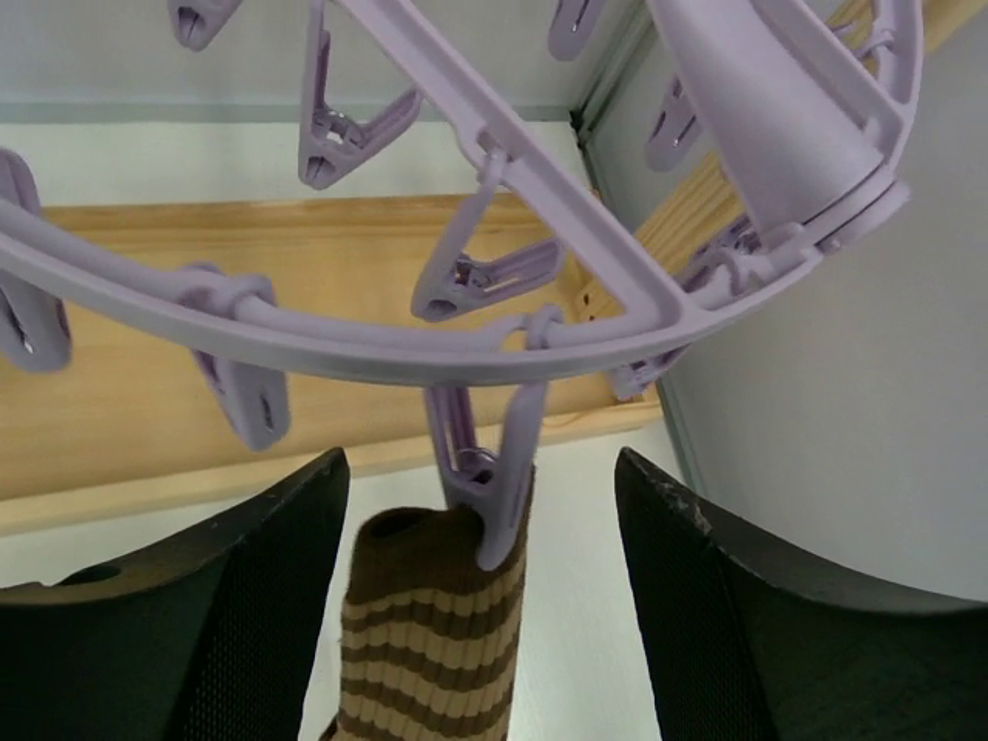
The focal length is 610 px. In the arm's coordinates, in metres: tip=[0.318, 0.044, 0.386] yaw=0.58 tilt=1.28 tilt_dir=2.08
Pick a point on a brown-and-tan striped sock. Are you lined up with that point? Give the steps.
Brown-and-tan striped sock: pixel (417, 564)
Where the gripper would land, going straight down: (368, 573)
Gap right in the picture: about -0.015 m (measured in the arm's xy plane; from this camera angle, the point appears right of the landing spot)
Gap up in the picture: about -0.026 m
Picture right, in the arm's axes = (cos(yaw), sin(yaw)) = (cos(0.58), sin(0.58)) = (0.836, 0.548)
Picture up, in the arm's axes = (-sin(yaw), cos(yaw)) = (-0.548, 0.836)
Move = gap right * picture right + gap up * picture up = -0.015 * (0.836, 0.548) + (-0.026) * (-0.548, 0.836) = (0.002, -0.030) m
Goal = tip + move = (0.318, 0.044) + (0.002, -0.030) = (0.320, 0.014) m
Distance to move = sqrt(0.002^2 + (-0.030)^2) = 0.030 m
Lined up (within 0.02 m)? 0.030 >= 0.02, so no
